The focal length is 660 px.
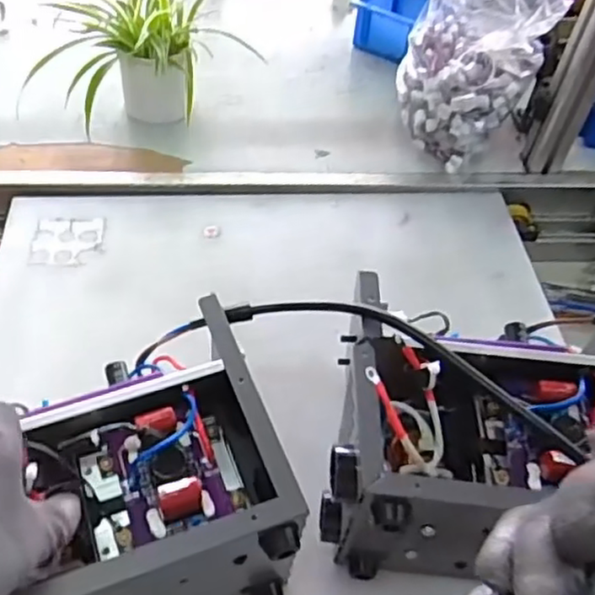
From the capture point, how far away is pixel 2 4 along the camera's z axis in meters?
1.01

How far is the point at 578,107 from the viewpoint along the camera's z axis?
0.77 m

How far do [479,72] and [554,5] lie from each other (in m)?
0.10

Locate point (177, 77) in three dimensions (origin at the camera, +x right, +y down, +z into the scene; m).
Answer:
(-0.146, -0.269, 0.789)

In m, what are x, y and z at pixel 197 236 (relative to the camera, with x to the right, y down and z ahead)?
(-0.113, -0.069, 0.741)

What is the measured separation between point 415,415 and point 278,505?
0.419 ft

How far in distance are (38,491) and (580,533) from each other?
0.31 metres

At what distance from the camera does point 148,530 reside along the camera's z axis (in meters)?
0.42

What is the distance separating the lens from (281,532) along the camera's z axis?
16.12 inches

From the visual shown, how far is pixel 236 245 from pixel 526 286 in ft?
1.04

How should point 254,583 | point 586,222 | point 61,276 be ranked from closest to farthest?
point 254,583 < point 61,276 < point 586,222

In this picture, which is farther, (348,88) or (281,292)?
(348,88)

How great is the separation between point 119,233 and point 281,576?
407mm

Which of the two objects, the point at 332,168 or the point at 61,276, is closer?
the point at 61,276

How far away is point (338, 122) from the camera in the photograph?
909 millimetres

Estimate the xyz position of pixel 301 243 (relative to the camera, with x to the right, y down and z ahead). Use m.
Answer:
(0.003, -0.061, 0.739)

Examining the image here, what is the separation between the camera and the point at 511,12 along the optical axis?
770 millimetres

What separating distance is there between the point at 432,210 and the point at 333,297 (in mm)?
190

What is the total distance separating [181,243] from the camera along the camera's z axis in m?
0.73

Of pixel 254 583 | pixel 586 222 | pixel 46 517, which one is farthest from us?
pixel 586 222

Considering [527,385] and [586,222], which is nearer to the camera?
[527,385]

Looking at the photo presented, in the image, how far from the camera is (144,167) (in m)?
0.80

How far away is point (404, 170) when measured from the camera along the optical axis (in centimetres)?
85.1
